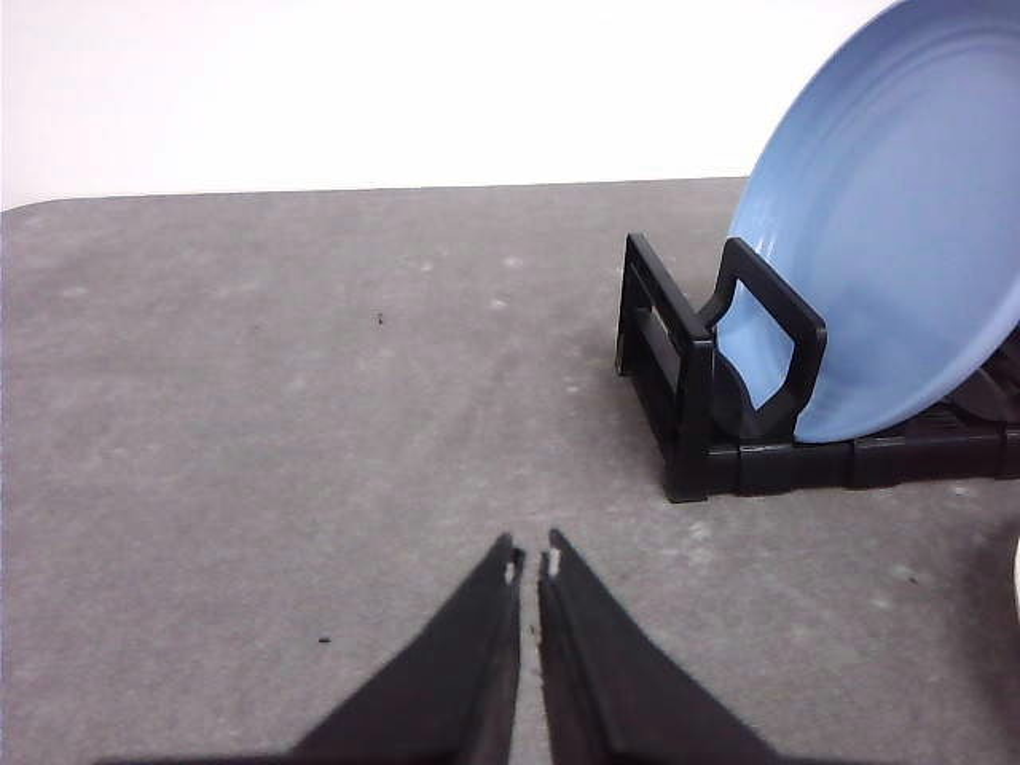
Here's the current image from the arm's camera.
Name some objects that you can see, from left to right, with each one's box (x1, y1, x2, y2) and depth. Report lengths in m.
- black dish rack: [615, 234, 1020, 502], 0.319 m
- light blue plate: [719, 0, 1020, 441], 0.336 m

